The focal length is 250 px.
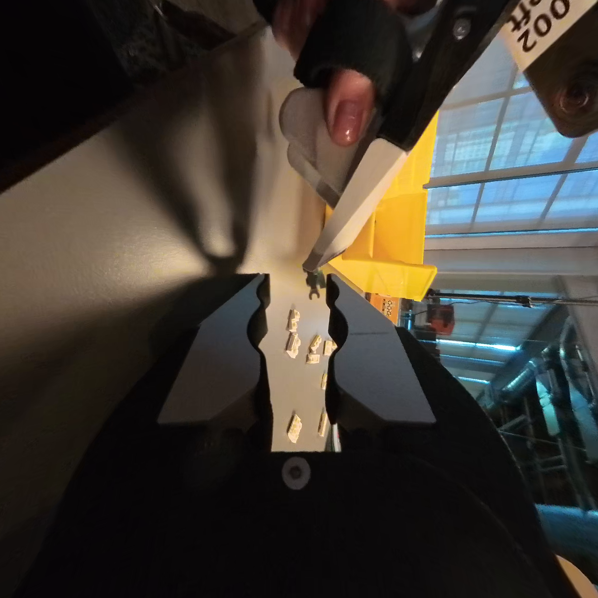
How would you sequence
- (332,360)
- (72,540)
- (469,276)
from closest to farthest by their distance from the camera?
1. (72,540)
2. (332,360)
3. (469,276)

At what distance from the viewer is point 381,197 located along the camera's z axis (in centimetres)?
11.1

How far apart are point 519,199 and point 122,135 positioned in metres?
3.852

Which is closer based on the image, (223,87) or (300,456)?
(300,456)

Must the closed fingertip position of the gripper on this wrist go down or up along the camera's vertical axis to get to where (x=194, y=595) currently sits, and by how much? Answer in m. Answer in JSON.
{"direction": "down", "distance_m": 0.057}

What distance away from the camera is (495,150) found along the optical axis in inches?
98.47

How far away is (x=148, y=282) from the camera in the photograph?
88 millimetres

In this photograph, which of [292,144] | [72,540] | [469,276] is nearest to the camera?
[72,540]

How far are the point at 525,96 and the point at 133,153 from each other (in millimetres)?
3303

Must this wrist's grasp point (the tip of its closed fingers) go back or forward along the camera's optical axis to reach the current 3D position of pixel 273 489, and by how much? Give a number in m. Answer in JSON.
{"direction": "back", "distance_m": 0.105}

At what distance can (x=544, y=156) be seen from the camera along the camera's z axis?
243.0 cm

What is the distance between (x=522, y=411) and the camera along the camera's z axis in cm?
443.0

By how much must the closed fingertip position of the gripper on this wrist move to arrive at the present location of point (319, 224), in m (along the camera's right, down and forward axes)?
(0.021, -0.060, 0.091)

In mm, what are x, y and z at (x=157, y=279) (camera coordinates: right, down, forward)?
(-51, -7, 91)

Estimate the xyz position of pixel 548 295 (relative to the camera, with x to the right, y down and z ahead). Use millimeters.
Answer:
(3348, -48, 3373)

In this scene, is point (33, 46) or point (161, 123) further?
point (161, 123)

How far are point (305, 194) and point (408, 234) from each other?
1.088ft

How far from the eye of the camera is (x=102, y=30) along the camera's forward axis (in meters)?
0.076

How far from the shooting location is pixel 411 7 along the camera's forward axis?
0.105 metres

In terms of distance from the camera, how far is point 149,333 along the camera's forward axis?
90 mm

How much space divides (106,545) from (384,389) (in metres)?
0.065

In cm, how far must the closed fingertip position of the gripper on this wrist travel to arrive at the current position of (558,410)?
496.0

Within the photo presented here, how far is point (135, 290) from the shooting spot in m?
0.084

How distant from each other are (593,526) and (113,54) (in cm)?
503.9

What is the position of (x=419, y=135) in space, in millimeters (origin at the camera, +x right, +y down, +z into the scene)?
(46, -62, 95)

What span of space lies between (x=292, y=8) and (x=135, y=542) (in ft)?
0.601

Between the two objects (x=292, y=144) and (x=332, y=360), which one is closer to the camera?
(x=332, y=360)
